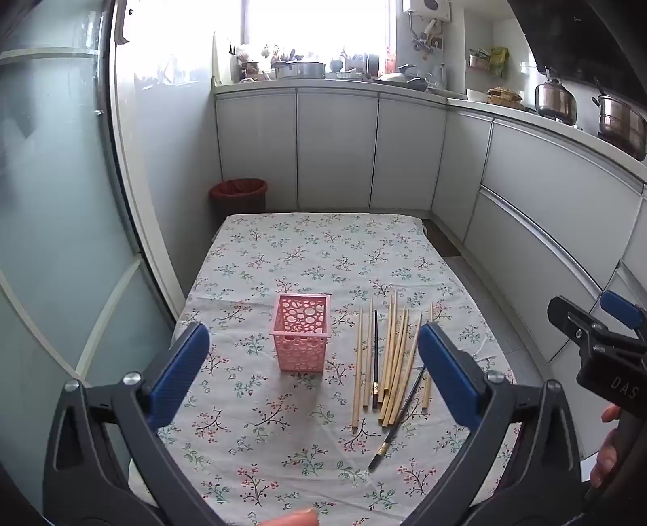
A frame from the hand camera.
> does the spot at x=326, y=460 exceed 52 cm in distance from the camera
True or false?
False
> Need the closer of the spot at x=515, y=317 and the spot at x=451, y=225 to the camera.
The nearer to the camera, of the spot at x=515, y=317 and the spot at x=451, y=225, is the spot at x=515, y=317.
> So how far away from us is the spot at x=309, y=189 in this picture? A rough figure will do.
The depth of the spot at x=309, y=189 is 127 cm.
